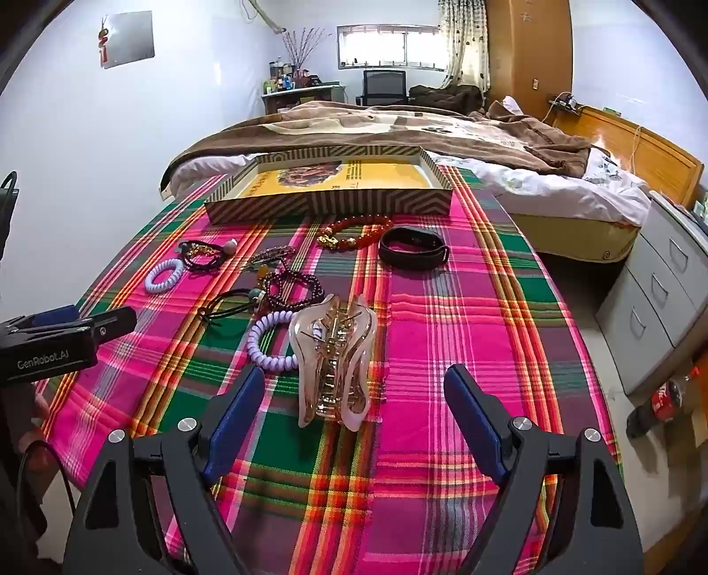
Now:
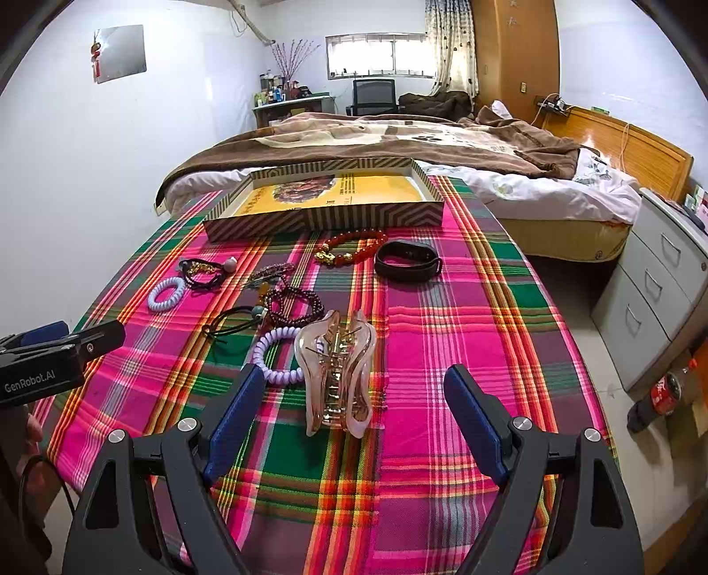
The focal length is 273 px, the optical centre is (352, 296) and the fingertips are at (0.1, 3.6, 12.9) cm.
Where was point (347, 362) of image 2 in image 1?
[344, 349]
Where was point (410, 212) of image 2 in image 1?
[417, 198]
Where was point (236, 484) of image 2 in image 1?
[224, 474]
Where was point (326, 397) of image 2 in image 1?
[321, 386]
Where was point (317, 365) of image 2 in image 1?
[313, 350]
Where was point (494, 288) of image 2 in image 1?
[502, 280]
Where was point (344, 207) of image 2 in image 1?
[350, 191]
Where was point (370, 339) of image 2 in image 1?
[370, 325]
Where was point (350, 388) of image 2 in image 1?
[347, 377]
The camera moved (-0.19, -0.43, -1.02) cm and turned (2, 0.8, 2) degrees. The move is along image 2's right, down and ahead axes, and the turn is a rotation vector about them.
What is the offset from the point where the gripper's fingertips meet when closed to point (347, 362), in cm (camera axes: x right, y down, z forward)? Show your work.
Same point in image 1: (344, 349)
Lens distortion: small
Without the rotation = (344, 349) rotated by (-2, -0.8, -2) degrees = (342, 359)
Shift in x = 342 - 347 = -5 px, too small to triangulate
Depth by eye ≈ 14.3 cm
Right of the camera = (x - centre x) × depth / focal length = (347 - 352) × 14.3 / 273 = -0.3 cm
Down from the camera = (y - centre y) × depth / focal length = (362 - 296) × 14.3 / 273 = 3.5 cm
From the fingertips = (right, down, depth) - fingertips = (-0.3, 3.5, 14.3) - (0.1, 3.6, 12.9) = (-0.4, -0.1, 1.4) cm
Between the fingers? maybe
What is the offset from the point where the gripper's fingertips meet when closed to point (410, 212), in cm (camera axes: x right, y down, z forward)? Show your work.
Same point in image 1: (417, 198)
Lens distortion: small
Without the rotation = (417, 198) rotated by (-2, -0.8, -2) degrees = (409, 207)
Shift in y = 207 - 212 = -5 px, too small to triangulate
Depth by eye ≈ 31.9 cm
Right of the camera ≈ 7.2 cm
Down from the camera ≈ -10.4 cm
From the fingertips = (right, down, depth) - fingertips = (7.2, -10.4, 31.9) - (0.1, 3.6, 12.9) = (7.1, -14.0, 19.0) cm
Between the fingers? no
